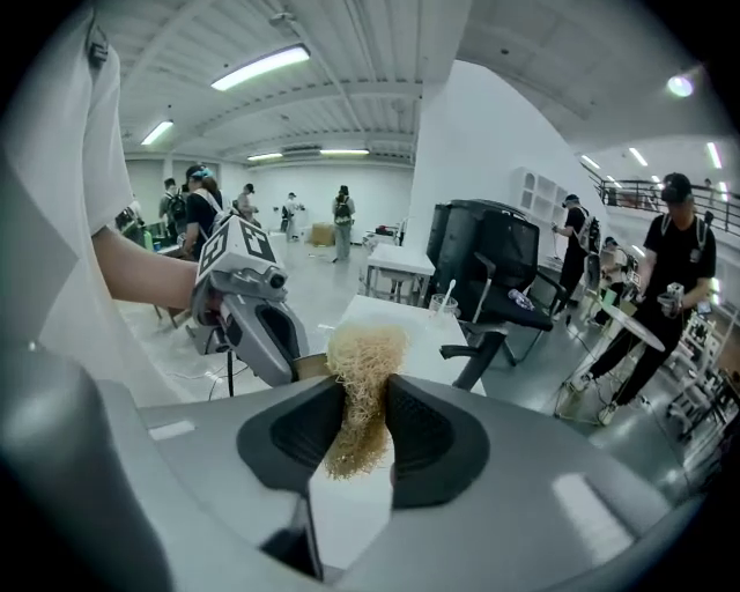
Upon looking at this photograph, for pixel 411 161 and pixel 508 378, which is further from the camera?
pixel 411 161

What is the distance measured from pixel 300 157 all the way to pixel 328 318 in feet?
15.95

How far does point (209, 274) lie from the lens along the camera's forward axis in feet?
0.45

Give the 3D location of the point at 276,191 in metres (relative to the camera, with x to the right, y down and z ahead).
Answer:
(-2.799, -3.086, 4.750)

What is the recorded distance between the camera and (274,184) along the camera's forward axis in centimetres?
466.5

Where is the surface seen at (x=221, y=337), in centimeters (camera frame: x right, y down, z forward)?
(-16.4, 5.4, 16.2)

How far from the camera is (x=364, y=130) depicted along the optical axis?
9.669 ft

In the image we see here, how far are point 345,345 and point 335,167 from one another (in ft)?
18.28

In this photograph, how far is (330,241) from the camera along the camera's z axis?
4832mm

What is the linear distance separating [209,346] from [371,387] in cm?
19.2

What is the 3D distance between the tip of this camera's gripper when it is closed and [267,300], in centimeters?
14.2

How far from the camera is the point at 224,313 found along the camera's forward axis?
5.52 inches

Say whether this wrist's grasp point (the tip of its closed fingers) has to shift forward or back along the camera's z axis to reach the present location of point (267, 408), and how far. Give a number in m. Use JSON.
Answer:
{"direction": "back", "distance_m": 0.052}

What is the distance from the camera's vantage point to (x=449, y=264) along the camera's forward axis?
1465 millimetres

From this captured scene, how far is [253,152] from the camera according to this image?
11.710 ft

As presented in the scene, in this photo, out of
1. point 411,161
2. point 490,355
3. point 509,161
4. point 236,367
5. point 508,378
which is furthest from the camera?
point 411,161

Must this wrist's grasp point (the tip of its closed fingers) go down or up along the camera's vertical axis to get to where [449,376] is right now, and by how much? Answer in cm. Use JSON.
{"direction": "down", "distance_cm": 16.5}

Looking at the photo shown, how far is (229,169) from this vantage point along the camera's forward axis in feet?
12.80

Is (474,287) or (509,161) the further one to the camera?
(509,161)

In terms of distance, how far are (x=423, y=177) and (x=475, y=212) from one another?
788mm

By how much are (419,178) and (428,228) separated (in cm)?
55.3

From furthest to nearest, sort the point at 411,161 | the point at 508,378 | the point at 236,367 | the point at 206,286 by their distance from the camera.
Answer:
the point at 411,161
the point at 236,367
the point at 508,378
the point at 206,286

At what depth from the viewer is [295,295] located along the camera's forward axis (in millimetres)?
2315

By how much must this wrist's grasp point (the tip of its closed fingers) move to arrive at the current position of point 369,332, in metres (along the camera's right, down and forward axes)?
(0.009, -0.026, 0.001)

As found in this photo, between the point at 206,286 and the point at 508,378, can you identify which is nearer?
the point at 206,286

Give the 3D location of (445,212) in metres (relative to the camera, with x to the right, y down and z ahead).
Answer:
(0.833, -0.804, 1.646)

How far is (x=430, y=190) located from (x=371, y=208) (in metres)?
3.33
